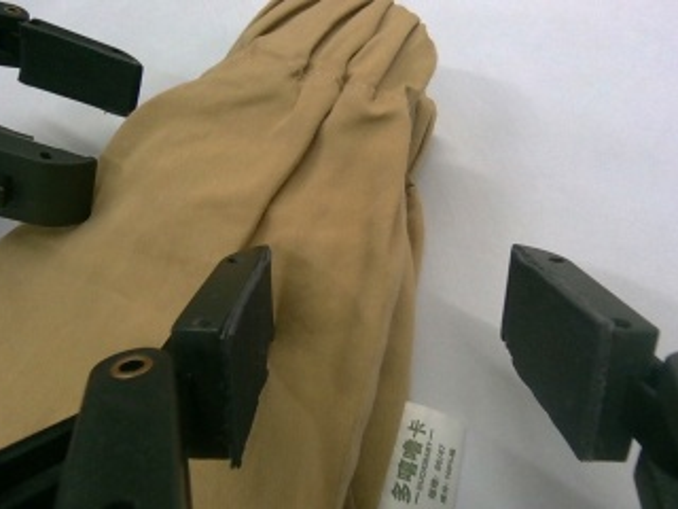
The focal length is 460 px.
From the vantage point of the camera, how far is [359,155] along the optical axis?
5.38 inches

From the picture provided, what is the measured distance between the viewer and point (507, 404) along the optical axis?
11.6cm

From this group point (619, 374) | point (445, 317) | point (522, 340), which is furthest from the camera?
point (445, 317)

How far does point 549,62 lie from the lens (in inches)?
6.93

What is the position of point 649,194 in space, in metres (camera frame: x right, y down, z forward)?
(0.094, -0.018, 0.136)

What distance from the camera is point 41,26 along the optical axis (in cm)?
17.2

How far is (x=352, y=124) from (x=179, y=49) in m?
0.15

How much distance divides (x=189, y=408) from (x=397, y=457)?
47 millimetres

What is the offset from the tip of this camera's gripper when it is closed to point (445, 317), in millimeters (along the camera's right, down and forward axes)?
(20, 12, 20)

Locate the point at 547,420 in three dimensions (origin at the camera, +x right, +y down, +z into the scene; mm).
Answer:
(51, 41, 111)

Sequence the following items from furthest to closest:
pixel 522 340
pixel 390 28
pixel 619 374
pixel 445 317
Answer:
pixel 390 28 > pixel 445 317 > pixel 522 340 > pixel 619 374

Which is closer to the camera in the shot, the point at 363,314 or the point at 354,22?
the point at 363,314

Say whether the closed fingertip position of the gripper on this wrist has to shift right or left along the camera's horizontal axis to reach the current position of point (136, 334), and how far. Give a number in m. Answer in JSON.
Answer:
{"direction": "left", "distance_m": 0.061}

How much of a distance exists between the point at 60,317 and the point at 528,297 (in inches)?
4.59

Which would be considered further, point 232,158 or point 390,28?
point 390,28

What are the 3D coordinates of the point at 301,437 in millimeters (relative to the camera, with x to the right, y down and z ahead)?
(-8, 38, 95)

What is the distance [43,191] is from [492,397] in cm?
14.2

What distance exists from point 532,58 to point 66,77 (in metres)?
0.18

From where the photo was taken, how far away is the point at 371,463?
93mm

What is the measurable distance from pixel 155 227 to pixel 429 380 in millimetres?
87

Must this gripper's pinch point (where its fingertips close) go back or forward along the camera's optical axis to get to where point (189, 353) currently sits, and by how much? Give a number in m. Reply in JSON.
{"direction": "back", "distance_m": 0.044}

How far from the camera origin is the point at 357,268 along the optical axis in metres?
0.11

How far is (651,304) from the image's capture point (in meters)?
0.12

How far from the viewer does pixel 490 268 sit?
0.450 feet

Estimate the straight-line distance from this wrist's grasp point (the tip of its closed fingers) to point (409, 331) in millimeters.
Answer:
16

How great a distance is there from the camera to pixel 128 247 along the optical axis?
13.2 centimetres

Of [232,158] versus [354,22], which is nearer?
[232,158]
